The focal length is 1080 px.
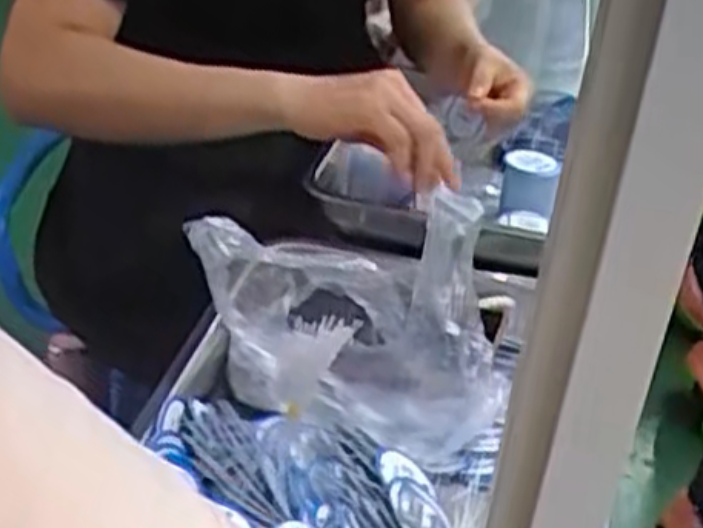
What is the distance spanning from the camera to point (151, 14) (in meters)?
0.898

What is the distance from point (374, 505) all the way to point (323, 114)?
0.371 metres

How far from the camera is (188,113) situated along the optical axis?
88.5 centimetres

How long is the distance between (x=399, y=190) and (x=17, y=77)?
1.127 feet

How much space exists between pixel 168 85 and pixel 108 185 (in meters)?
0.287

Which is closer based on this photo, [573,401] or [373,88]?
[573,401]

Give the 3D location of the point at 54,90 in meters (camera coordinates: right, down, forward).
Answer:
(-0.250, -0.146, 0.923)

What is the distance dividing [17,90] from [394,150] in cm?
34.0

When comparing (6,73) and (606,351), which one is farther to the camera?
(6,73)

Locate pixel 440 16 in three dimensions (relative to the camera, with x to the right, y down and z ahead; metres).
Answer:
(0.093, -0.257, 1.136)

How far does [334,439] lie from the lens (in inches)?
23.82

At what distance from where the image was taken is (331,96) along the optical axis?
0.844 m

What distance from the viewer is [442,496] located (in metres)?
0.624

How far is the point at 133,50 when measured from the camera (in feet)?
2.882

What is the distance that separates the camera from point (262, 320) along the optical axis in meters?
0.696

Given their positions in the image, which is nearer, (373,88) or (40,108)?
(373,88)

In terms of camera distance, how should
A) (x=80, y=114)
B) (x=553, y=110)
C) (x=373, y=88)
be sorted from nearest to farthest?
(x=373, y=88), (x=80, y=114), (x=553, y=110)

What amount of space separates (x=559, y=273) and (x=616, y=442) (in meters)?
0.107

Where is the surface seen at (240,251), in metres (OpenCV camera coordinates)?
(-0.063, -0.007, 0.616)

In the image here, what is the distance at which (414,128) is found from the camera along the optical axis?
32.59 inches

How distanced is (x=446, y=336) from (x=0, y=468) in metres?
0.428

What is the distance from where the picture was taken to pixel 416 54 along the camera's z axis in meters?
1.197

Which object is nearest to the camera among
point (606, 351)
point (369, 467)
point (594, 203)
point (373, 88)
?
point (594, 203)
